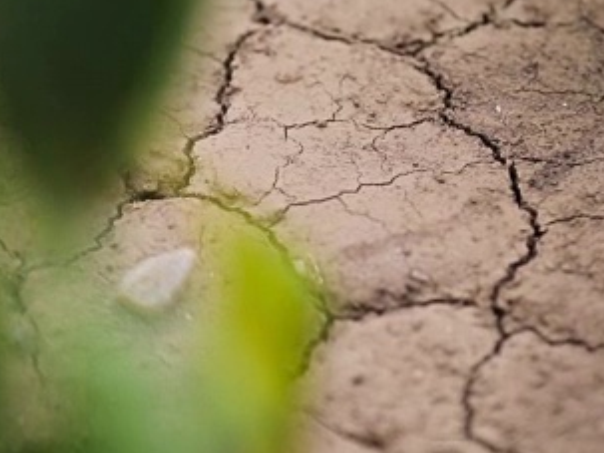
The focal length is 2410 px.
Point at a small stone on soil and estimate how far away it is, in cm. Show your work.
Location: (158, 280)
Edges: (124, 304), (196, 254)
Size in the image = √((196 - 124)² + (304 - 254)²) = 88 px
Real size ≈ 3.8 cm
Depth = focal length × real size / size in the image = 2410 × 3.8 / 88 = 104.1 cm
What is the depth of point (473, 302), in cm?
105.6
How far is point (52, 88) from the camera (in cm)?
51.2
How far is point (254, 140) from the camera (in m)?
1.154
